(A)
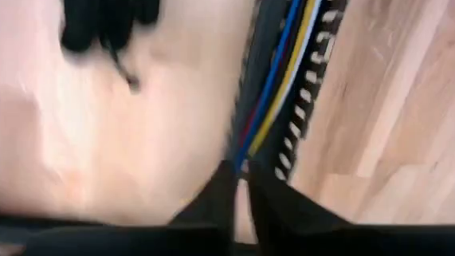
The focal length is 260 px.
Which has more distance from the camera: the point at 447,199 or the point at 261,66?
the point at 447,199
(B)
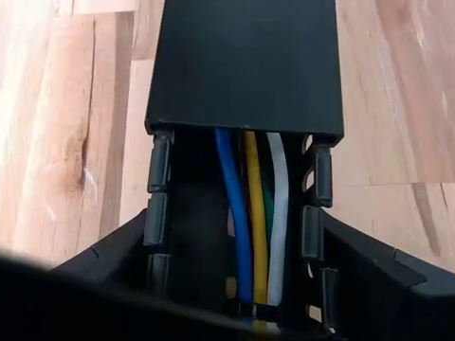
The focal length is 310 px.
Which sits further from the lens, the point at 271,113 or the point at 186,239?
the point at 186,239
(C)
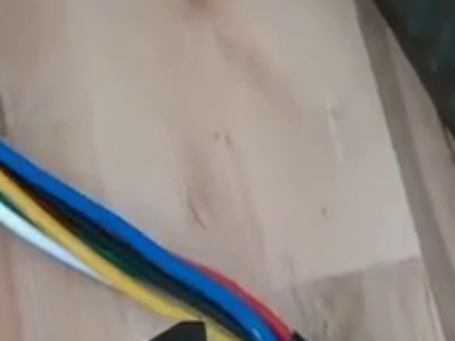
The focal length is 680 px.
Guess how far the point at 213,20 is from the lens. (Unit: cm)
approximately 22.8 centimetres
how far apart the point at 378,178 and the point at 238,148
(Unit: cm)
approximately 4.4 centimetres
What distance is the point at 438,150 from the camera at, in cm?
approximately 20.9 centimetres
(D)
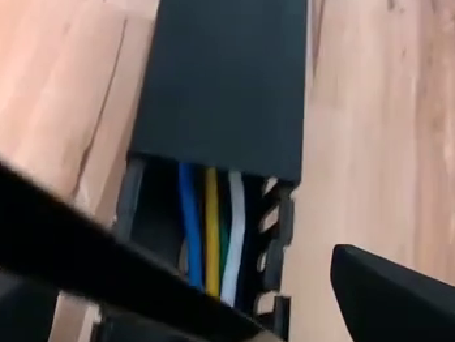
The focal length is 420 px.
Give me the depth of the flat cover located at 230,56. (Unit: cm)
approximately 13.8 centimetres
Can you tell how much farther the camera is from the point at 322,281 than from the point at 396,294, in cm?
approximately 8.4 centimetres
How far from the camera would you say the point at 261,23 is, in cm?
approximately 14.8 centimetres
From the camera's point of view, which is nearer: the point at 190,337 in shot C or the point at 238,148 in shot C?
the point at 190,337 in shot C
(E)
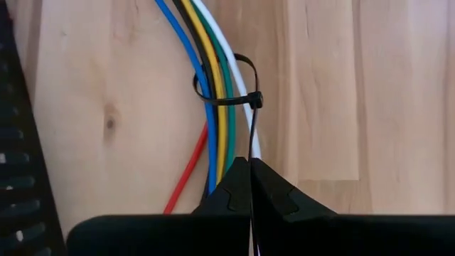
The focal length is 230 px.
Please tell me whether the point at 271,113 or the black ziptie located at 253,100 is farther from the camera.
the point at 271,113
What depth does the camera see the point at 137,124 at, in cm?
approximately 15.6 centimetres
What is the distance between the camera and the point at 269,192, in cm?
approximately 7.1 centimetres
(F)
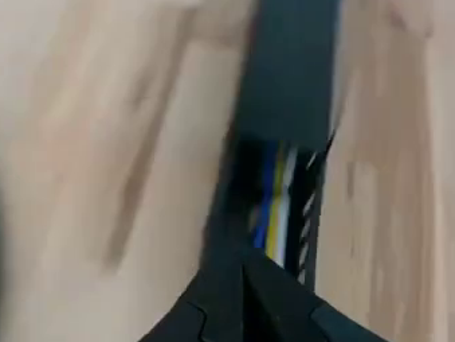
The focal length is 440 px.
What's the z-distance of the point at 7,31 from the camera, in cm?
approximately 28.1 centimetres
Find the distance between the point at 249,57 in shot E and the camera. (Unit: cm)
approximately 16.5 centimetres
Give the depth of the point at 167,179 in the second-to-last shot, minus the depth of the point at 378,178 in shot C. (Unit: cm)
-5.5 centimetres
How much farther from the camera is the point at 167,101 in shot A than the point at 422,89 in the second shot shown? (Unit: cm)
7.9 centimetres
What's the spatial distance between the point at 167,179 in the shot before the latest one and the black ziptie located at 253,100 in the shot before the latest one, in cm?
approximately 7.7 centimetres
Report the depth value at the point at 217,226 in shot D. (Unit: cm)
approximately 15.9 centimetres
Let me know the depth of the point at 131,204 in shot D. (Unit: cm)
approximately 11.5 centimetres
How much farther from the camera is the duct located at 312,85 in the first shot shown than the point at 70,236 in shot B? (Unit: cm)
8.4 centimetres
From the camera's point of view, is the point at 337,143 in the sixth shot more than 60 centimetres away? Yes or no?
no
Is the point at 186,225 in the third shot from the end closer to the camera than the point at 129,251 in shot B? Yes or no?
no
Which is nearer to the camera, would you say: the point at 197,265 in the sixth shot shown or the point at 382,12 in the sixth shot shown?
the point at 197,265 in the sixth shot shown
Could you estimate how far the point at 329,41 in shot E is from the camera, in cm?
approximately 17.1 centimetres
